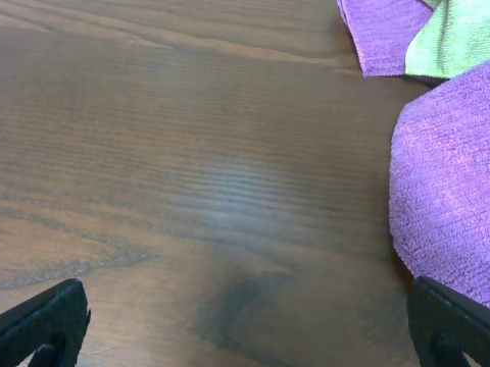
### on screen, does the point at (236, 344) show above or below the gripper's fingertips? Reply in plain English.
The point at (236, 344) appears below the gripper's fingertips in the picture.

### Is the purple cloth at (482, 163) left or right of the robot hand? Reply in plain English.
Relative to the end effector, the purple cloth at (482, 163) falls on the right.

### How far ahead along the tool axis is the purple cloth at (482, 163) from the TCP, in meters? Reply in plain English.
Along where the gripper points, the separation between its tips and the purple cloth at (482, 163) is 0.135 meters.

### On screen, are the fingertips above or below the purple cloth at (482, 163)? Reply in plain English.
The fingertips appear below the purple cloth at (482, 163) in the picture.

